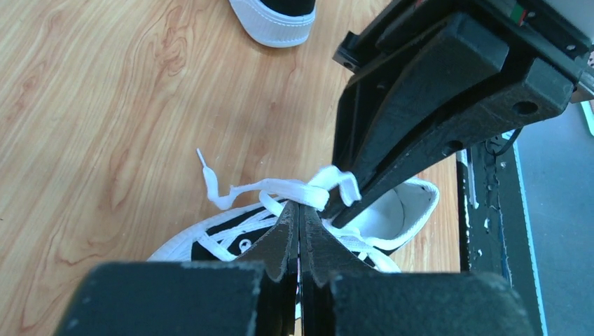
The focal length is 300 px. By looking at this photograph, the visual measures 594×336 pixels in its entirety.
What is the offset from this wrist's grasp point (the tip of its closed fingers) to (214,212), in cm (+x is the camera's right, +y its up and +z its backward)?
(-7.1, -1.7, -10.2)

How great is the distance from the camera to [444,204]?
373 millimetres

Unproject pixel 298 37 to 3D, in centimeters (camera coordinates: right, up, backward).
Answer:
(-0.5, 14.1, -31.9)

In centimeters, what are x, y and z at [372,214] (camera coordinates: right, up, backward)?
(6.3, -4.0, -27.5)

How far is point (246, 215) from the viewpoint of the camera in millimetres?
221

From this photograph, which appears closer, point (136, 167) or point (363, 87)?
point (363, 87)

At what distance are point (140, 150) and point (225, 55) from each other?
129mm

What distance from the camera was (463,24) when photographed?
93 mm

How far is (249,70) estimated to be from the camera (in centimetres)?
31.1

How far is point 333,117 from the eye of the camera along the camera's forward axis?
340 mm

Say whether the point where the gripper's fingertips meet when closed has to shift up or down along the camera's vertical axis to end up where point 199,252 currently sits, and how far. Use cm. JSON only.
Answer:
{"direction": "down", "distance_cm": 3.7}

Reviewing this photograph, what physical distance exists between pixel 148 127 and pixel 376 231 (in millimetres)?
214

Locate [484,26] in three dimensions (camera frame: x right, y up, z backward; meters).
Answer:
(0.059, 0.047, -0.097)

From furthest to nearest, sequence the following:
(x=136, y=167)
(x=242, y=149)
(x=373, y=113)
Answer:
(x=242, y=149) > (x=136, y=167) > (x=373, y=113)

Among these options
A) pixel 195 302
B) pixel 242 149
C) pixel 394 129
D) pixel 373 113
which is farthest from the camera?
pixel 242 149

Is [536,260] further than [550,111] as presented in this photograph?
Yes

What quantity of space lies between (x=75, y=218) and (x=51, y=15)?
169 mm

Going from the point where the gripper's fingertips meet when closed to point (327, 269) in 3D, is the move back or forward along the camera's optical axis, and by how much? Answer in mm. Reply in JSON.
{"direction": "back", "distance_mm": 76}

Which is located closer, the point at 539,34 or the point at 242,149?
the point at 539,34

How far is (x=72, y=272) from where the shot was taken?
200 millimetres

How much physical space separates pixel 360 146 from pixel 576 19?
90 mm

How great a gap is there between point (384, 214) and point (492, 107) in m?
0.181

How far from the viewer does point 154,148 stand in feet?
0.810

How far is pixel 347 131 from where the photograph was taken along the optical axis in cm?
18.1

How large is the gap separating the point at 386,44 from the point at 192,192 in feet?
0.616

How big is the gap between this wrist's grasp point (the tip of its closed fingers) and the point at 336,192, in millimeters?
23

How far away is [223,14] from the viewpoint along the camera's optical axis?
31.8 cm
